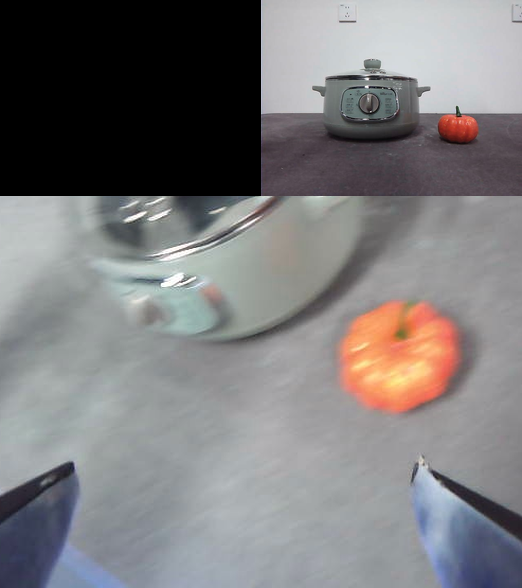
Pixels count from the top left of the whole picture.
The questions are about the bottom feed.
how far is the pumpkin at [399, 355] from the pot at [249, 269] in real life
Close to 12.6 centimetres.
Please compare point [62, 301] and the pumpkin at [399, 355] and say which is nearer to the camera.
I'd say the pumpkin at [399, 355].
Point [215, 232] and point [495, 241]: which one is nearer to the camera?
I'd say point [215, 232].
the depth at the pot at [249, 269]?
Close to 35.5 centimetres.
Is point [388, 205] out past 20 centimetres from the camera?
yep
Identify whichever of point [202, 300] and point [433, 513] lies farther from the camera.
The farther one is point [202, 300].
